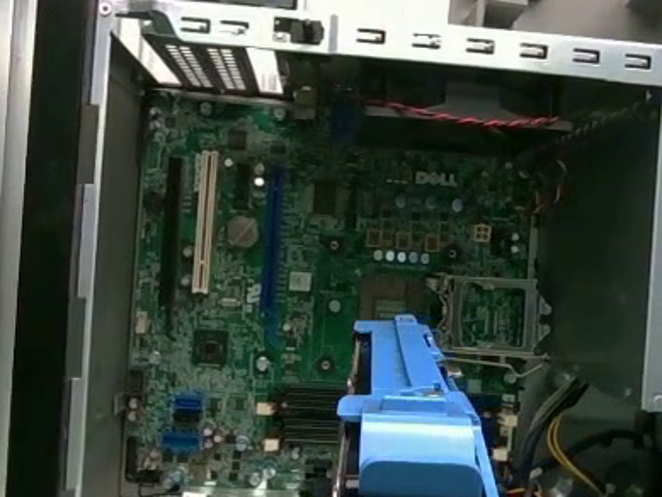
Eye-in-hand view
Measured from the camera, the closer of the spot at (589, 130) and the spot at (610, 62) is the spot at (610, 62).
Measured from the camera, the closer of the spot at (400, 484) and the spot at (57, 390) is the spot at (400, 484).
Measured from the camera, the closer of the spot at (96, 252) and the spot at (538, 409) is the spot at (96, 252).
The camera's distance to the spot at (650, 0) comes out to 0.419 m.
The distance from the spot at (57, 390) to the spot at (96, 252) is 0.055 m.
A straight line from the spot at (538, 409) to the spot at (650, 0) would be 0.272 m long.
